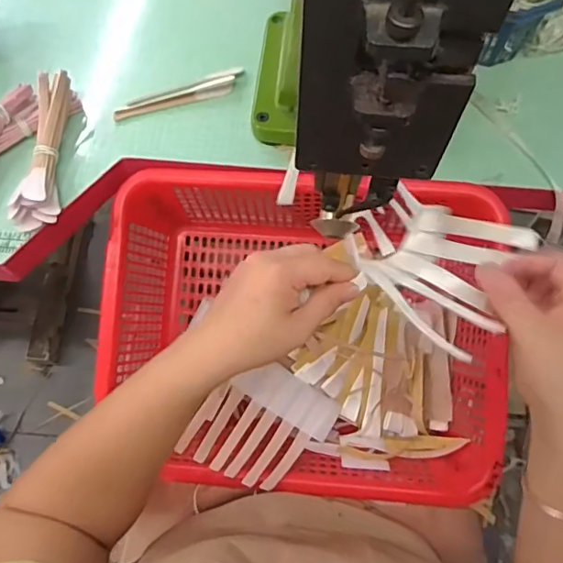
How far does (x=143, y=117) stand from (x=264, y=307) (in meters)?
0.337

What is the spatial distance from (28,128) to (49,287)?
70.4 cm

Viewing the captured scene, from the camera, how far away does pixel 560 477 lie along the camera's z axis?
34.4 cm

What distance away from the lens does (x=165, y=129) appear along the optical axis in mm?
575

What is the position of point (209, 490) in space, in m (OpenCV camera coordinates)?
(-0.079, 0.229, 0.569)

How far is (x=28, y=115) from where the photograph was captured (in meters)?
0.558

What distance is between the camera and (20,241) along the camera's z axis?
0.518 m

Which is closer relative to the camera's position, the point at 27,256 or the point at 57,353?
the point at 27,256

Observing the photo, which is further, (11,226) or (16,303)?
(16,303)

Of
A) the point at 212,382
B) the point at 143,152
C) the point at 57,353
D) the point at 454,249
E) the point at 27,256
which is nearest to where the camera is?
the point at 212,382

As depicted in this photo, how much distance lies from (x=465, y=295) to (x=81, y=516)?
12.45 inches

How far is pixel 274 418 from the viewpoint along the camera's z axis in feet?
1.919

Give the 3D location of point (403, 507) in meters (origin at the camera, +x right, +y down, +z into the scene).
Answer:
(0.136, 0.251, 0.576)

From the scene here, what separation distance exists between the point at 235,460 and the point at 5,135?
1.378ft

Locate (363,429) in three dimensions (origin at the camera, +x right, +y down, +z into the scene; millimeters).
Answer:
(94, 170, 595)

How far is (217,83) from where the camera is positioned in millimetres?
584

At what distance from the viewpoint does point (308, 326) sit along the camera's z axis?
35.6 centimetres

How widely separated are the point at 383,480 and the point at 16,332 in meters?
1.007

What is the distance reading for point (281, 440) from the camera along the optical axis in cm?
56.6

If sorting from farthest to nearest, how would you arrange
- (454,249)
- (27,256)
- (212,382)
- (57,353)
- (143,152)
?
1. (57,353)
2. (143,152)
3. (27,256)
4. (454,249)
5. (212,382)

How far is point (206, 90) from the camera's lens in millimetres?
585

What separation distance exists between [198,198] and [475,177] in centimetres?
65.7

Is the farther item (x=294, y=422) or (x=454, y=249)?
(x=294, y=422)
